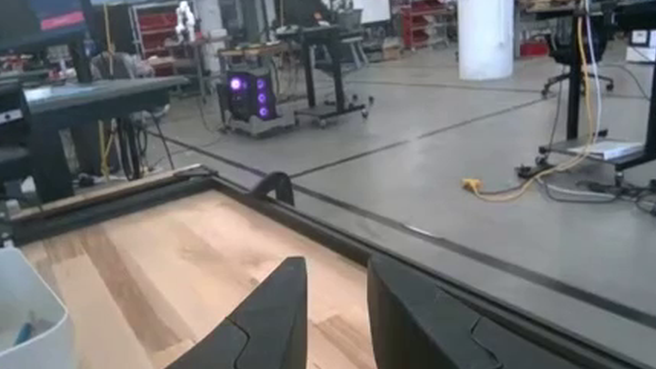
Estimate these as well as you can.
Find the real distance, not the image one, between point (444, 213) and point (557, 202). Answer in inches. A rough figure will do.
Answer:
24 in
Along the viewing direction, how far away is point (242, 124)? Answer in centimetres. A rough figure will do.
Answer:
488 cm
